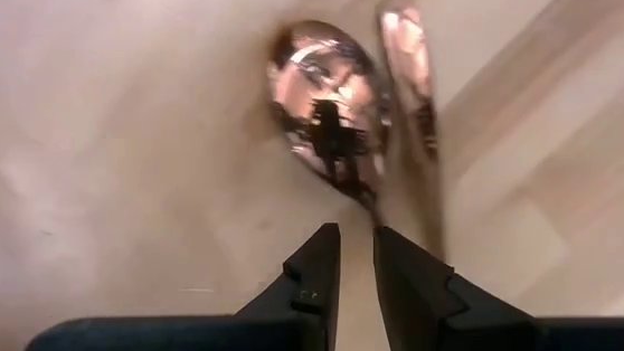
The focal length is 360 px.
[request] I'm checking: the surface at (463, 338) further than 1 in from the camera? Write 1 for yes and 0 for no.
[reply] 1
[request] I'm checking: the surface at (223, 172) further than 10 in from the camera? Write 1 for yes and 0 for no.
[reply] 0
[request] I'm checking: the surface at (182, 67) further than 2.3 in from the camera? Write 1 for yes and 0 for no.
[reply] 1
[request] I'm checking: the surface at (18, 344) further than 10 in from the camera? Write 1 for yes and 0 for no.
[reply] 0
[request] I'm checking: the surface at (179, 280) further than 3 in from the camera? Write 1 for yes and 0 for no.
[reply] 1
